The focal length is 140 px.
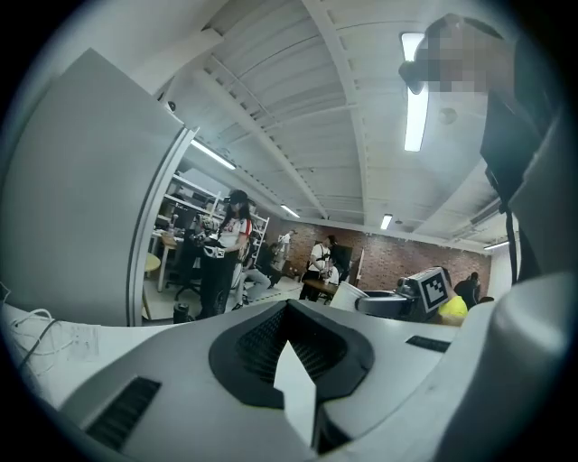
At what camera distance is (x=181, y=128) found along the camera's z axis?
0.367 m

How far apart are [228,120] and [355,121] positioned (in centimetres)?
206.4

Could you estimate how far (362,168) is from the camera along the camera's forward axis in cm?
197.4

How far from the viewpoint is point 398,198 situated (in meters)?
2.643

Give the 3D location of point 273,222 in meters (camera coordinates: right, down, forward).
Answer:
(-0.658, -0.466, 5.945)

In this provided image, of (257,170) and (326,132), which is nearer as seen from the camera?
(326,132)

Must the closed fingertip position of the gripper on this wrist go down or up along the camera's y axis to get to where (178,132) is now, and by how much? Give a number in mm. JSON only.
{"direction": "up", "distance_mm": 434}

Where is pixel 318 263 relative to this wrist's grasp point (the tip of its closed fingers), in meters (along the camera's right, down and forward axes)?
(0.600, 0.554, 2.603)

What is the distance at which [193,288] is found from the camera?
74.52 inches

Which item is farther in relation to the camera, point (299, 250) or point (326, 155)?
point (299, 250)

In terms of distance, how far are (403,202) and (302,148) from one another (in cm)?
268.4

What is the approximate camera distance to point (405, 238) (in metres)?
3.847

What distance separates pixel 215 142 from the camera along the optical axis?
8.406 feet

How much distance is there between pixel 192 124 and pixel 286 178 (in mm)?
2531

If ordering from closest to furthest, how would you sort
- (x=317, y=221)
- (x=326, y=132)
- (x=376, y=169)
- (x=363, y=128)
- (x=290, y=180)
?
(x=363, y=128), (x=326, y=132), (x=376, y=169), (x=290, y=180), (x=317, y=221)

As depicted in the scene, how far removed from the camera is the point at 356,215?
4.519 m

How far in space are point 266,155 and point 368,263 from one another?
4.508 metres

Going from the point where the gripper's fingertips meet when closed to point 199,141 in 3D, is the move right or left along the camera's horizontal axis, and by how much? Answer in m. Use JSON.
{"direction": "left", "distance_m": 1.657}

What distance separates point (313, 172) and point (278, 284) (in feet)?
11.011

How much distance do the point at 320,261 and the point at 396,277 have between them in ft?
10.387

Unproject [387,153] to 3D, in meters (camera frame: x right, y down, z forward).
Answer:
(1.550, -1.239, 1.695)

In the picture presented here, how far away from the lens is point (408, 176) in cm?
191.3

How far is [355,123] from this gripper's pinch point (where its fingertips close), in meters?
1.923

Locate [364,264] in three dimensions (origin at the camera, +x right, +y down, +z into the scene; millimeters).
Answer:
(2619, 1096, 4330)

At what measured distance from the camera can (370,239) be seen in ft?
14.594

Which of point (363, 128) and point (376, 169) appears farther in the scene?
point (376, 169)

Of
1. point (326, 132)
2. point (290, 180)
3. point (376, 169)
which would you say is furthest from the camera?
point (290, 180)
